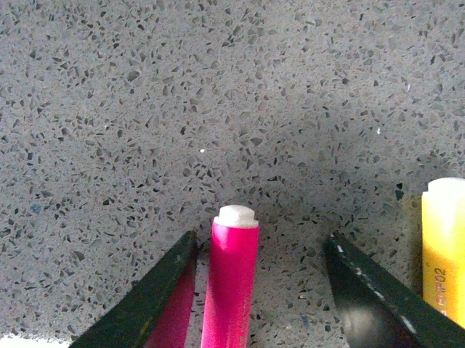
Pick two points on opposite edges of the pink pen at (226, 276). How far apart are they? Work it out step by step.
Actual size ≈ 1.4 cm
Opposite edges: (209, 275), (253, 279)
Size in the image = √((253 - 209)² + (279 - 275)²) = 44 px
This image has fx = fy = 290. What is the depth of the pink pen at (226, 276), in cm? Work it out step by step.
Depth = focal length × actual size / size in the image = 290 × 1.4 / 44 = 9.2 cm
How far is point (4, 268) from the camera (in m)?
0.108
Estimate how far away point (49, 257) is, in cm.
10.7
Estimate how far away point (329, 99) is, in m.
0.101
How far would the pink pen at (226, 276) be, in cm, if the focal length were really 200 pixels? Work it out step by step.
Depth = focal length × actual size / size in the image = 200 × 1.4 / 44 = 6.4 cm
